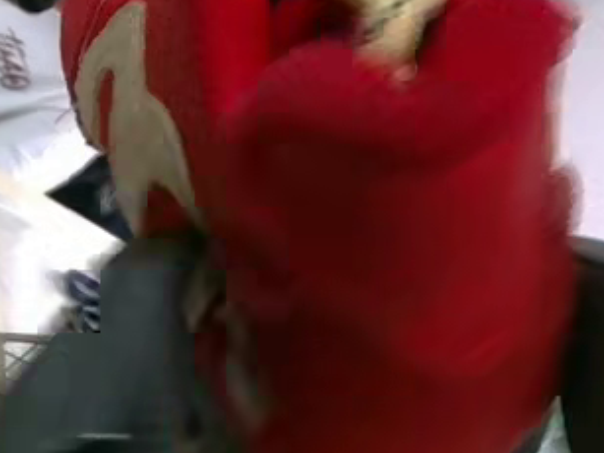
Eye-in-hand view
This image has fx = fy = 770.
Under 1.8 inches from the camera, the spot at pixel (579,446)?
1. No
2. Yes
1
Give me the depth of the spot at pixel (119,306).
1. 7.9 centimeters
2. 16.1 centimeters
1
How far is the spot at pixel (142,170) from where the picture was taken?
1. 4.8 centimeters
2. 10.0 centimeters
2
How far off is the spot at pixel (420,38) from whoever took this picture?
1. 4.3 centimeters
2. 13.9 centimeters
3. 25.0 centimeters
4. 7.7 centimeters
4
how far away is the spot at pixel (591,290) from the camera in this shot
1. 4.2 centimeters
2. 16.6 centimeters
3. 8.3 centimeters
3
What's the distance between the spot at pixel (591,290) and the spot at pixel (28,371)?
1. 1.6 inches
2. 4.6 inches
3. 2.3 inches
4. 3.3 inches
3
